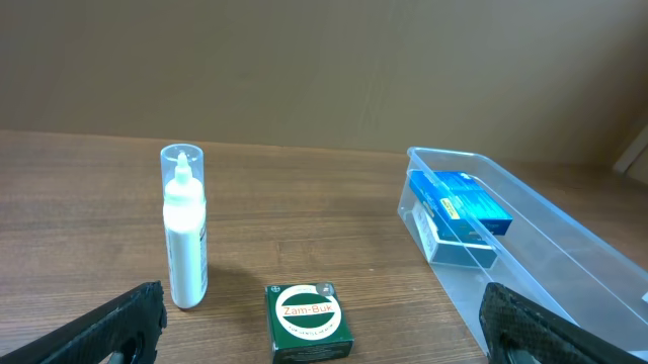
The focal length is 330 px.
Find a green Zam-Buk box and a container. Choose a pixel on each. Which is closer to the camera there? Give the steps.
Green Zam-Buk box: pixel (311, 338), depth ≈ 25.6 cm
Container: pixel (559, 266), depth ≈ 35.7 cm
Compare the depths: 25.6 < 35.7
Closer to the camera: green Zam-Buk box
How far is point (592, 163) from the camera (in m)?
0.857
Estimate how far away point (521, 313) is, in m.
0.076
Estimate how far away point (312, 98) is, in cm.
58.9
